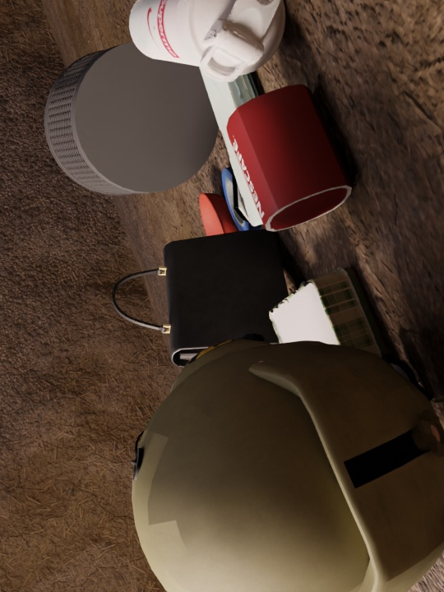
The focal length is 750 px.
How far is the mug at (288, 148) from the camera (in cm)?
67.3
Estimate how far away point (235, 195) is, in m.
0.99
